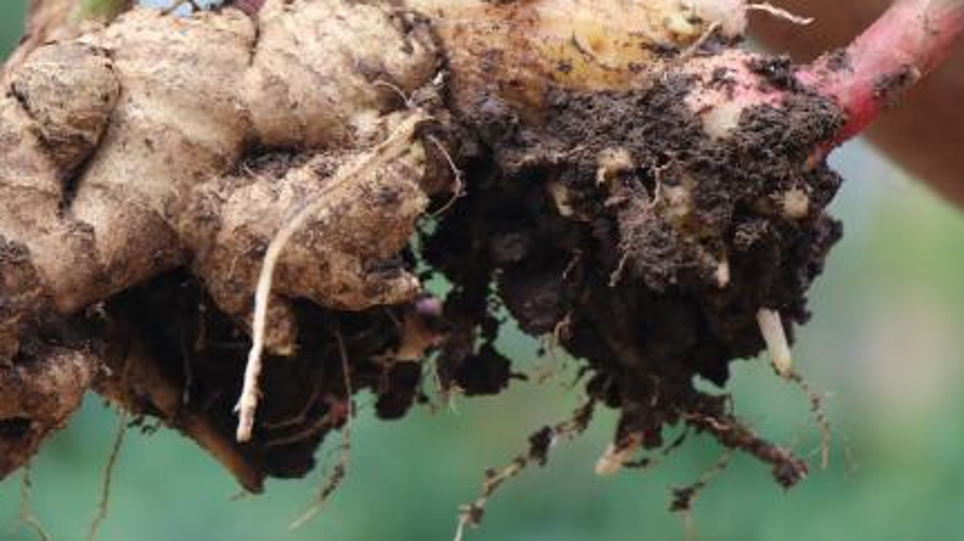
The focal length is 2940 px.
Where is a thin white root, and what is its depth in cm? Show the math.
Position in the image: (271, 269)
Edge pixels: (233, 434), (403, 126)
Size in pixels = sqrt((403 - 233)^2 + (434 - 126)^2) = 352 px
Physical size: about 5.0 cm
Distance = focal length * physical size / size in pixels = 2940 * 5.0 / 352 = 41.8 cm
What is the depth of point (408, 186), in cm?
42.7
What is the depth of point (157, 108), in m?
0.440
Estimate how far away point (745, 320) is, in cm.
43.6
